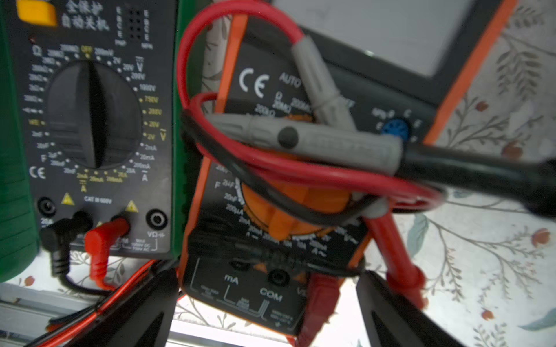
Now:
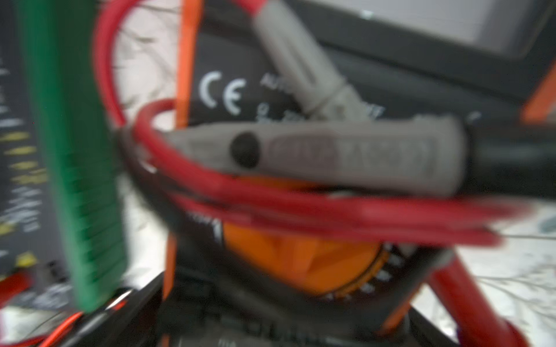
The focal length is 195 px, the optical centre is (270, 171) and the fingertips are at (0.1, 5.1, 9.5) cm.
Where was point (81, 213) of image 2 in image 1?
[185, 170]
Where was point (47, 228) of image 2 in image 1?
[153, 181]
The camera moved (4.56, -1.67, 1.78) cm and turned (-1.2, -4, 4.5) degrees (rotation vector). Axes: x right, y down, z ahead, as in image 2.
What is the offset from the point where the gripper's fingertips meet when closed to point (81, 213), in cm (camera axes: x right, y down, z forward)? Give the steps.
Match in image 1: (185, 170)
Lens distortion: small
With the camera's turn undone = (185, 170) rotated by (1.2, 4, -4.5) degrees = (201, 172)
Shift in x = 201 - 81 = 120 px
Pixels from centre = 201 - 270 = -69 px
Depth = (focal length * move right - pixels from centre * move ahead) / shift = (195 * 4.56 - (-69) * 1.78) / 120 = (889.2 - (-122.82)) / 120 = 1012.02 / 120 = 8.4 cm
Right of the camera = (x - centre x) * depth / focal length = (81 - 270) * 8.4 / 195 = -8.1 cm
Down from the camera = (y - centre y) * depth / focal length = (213 - 171) * 8.4 / 195 = 1.8 cm
Offset = (right, down, depth) - fingertips = (-8.1, 1.8, 8.4) - (0.1, 5.1, 9.5) = (-8.2, -3.3, -1.1) cm
Between the fingers? no
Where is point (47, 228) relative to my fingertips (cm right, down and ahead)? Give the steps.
Match in image 1: (153, 181)
Lens distortion: small
With the camera's turn undone = (153, 181) rotated by (1.2, 4, -4.5) degrees = (172, 185)
Shift in x = 172 - 47 = 125 px
Pixels from centre = 172 - 270 = -98 px
Depth = (focal length * move right - pixels from centre * move ahead) / shift = (195 * 4.56 - (-98) * 1.78) / 125 = (889.2 - (-174.44)) / 125 = 1063.64 / 125 = 8.5 cm
Right of the camera ~ -9.7 cm
Down from the camera ~ 2.3 cm
Offset = (right, down, depth) - fingertips = (-9.7, 2.3, 8.5) - (0.1, 5.1, 9.5) = (-9.8, -2.8, -1.0) cm
Between the fingers? no
